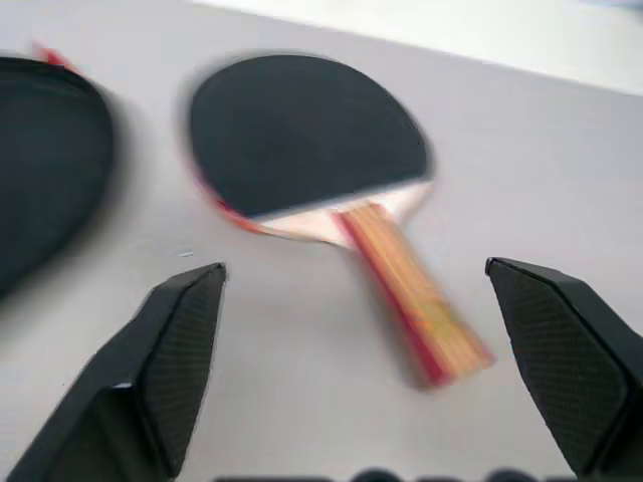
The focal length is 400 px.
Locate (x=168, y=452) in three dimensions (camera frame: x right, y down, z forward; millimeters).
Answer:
(-25, 35, 67)

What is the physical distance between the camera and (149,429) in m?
0.062

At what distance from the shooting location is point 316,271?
0.669 feet

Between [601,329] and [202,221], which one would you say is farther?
[202,221]

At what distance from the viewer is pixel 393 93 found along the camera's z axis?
304 mm

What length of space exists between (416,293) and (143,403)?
152 mm

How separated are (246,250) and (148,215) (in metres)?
0.056

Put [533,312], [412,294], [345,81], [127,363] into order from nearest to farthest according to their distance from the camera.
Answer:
[127,363] < [533,312] < [412,294] < [345,81]

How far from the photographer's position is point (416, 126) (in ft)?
0.926

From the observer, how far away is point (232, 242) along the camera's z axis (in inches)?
8.19

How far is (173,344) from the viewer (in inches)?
2.75

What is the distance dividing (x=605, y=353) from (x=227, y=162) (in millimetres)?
208

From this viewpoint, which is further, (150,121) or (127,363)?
(150,121)

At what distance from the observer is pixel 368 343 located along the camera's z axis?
0.183 meters

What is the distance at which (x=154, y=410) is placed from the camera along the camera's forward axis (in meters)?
0.063

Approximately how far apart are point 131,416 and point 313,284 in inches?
5.55

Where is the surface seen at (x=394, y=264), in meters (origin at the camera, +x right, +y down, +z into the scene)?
(0.040, 0.011, 0.202)
